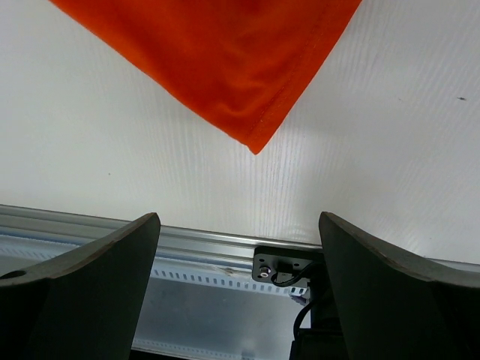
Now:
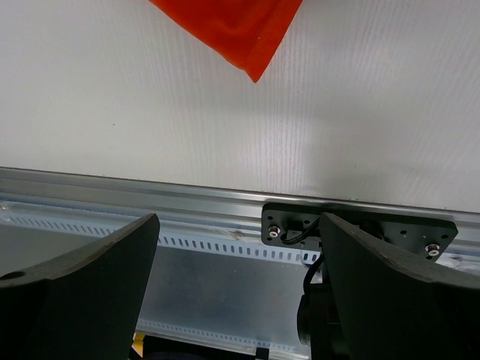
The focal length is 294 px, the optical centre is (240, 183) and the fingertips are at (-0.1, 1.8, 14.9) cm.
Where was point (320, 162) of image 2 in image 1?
[312, 215]
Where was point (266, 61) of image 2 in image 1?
[267, 139]
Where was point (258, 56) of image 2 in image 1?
[260, 134]
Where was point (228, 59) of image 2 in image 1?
[231, 135]
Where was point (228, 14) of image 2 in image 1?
[232, 99]
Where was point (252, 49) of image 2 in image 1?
[254, 128]
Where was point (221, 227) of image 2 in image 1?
[212, 264]
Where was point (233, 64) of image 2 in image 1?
[236, 139]
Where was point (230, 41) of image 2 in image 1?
[233, 121]
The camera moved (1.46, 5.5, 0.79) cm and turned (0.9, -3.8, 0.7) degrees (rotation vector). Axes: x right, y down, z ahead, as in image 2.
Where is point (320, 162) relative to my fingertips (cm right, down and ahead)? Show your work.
In image 1: (312, 215)
Lens distortion: small
Corrected for the turn = (312, 215) rotated by (-0.9, 3.8, -0.7) degrees = (334, 219)
Shift in y = 219 - 162 = 57 px
Pixels from centre = 219 - 183 = 36 px
Depth = (focal length × move down - pixels from centre × move ahead) / shift = (294 × 5.5 - 36 × 0.79) / 57 = (1617 - 28.44) / 57 = 1588.56 / 57 = 27.9 cm
Right of the camera = (x - centre x) × depth / focal length = (320 - 240) × 27.9 / 294 = 7.6 cm
Down from the camera = (y - centre y) × depth / focal length = (162 - 183) × 27.9 / 294 = -2.0 cm
From the fingertips = (right, down, depth) - fingertips = (7.6, -2.0, 27.9) - (-0.1, 1.8, 14.9) = (7.7, -3.8, 13.0) cm
Between the fingers? no
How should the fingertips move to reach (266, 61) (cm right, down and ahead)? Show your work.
In image 1: (267, 139)
Lens distortion: small
Corrected for the turn = (267, 139) rotated by (-0.9, 3.8, -0.7) degrees = (286, 143)
Shift in y = 143 - 61 = 82 px
Pixels from centre = 143 - 183 = -40 px
Depth = (focal length × move down - pixels from centre × move ahead) / shift = (294 × 5.5 - (-40) × 0.79) / 82 = (1617 - (-31.6)) / 82 = 1648.6 / 82 = 20.1 cm
Right of the camera = (x - centre x) × depth / focal length = (266 - 240) × 20.1 / 294 = 1.8 cm
Down from the camera = (y - centre y) × depth / focal length = (61 - 183) × 20.1 / 294 = -8.3 cm
From the fingertips = (right, down, depth) - fingertips = (1.8, -8.3, 20.1) - (-0.1, 1.8, 14.9) = (1.9, -10.1, 5.2) cm
Between the fingers? no
